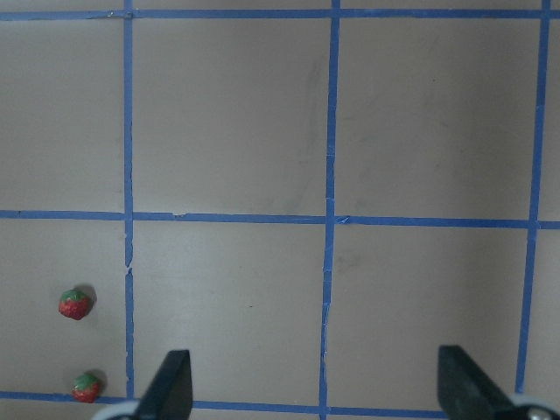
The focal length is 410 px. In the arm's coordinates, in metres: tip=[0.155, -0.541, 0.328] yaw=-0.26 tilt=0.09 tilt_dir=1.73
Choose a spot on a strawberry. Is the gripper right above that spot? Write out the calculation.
Strawberry: pixel (74, 305)
Going straight down, the gripper lands at: (305, 253)
Gap right in the picture ~ -0.273 m
Gap up in the picture ~ -0.053 m
Picture right, in the arm's axes = (cos(yaw), sin(yaw)) = (cos(-0.26), sin(-0.26)) = (0.966, -0.257)
Picture up, in the arm's axes = (-sin(yaw), cos(yaw)) = (0.257, 0.966)
Move = gap right * picture right + gap up * picture up = -0.273 * (0.966, -0.257) + (-0.053) * (0.257, 0.966) = (-0.277, 0.019) m
Goal = tip + move = (0.155, -0.541) + (-0.277, 0.019) = (-0.122, -0.522) m
Length of the move = sqrt((-0.277)**2 + 0.019**2) = 0.278 m
Lined up (within 0.02 m)? 0.278 >= 0.02, so no
